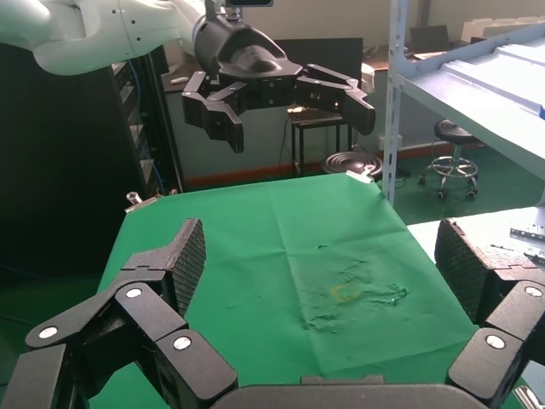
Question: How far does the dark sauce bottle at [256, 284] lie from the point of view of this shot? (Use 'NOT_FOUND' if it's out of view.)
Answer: NOT_FOUND

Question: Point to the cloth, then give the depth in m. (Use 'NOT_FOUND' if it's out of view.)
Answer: [286, 256], 0.71 m

